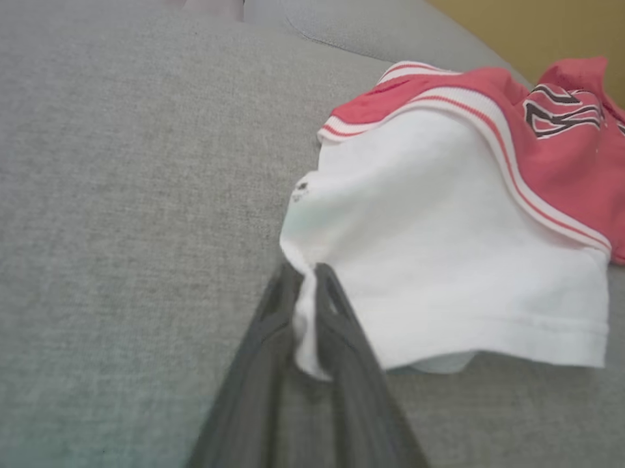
Prompt: Checking: how far is the surface at (570, 292) from my camera right now?
1) 11.3 cm
2) 18.3 cm
Response: 1)

Prompt: Please tell me the depth of the surface at (535, 259) as seen from the camera.
1) 12.2 cm
2) 44.6 cm
3) 23.3 cm
Response: 1)

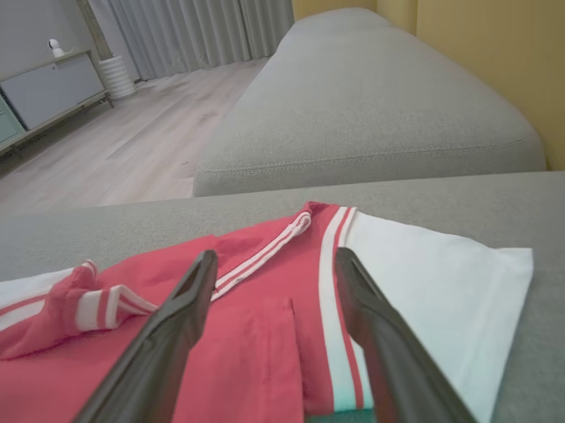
Prompt: Checking: how far is the surface at (475, 167) from my camera right now?
1) 41.2 cm
2) 28.3 cm
Response: 1)

Prompt: Please tell me the depth of the surface at (488, 366) as seen from the camera.
1) 6.9 cm
2) 19.3 cm
3) 9.7 cm
4) 13.7 cm
Response: 4)

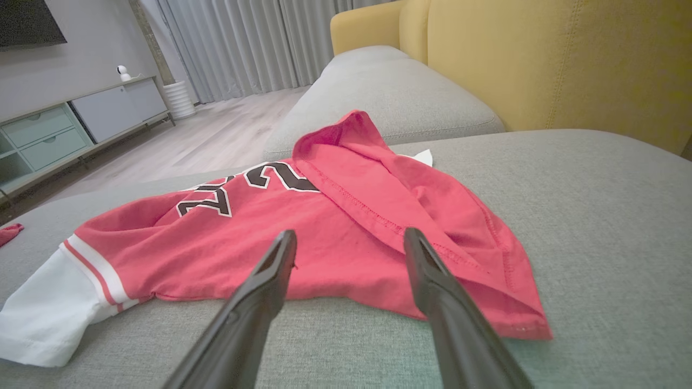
Prompt: Checking: how far is the surface at (186, 215) from my camera right now?
1) 34.7 cm
2) 23.1 cm
Response: 2)

Prompt: Please tell me the depth of the surface at (170, 206) as seen from the camera.
1) 6.1 cm
2) 26.0 cm
3) 12.6 cm
Response: 2)

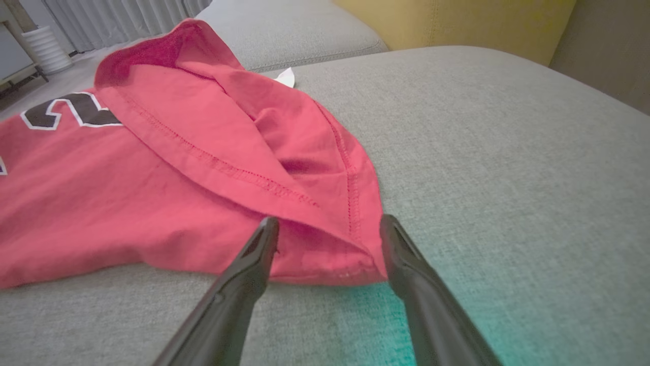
Prompt: Checking: how far is the surface at (379, 206) from my camera right now?
1) 3.3 cm
2) 12.9 cm
3) 6.5 cm
Response: 2)

Prompt: Please tell me the depth of the surface at (401, 182) as seen from the camera.
1) 14.3 cm
2) 9.9 cm
Response: 1)

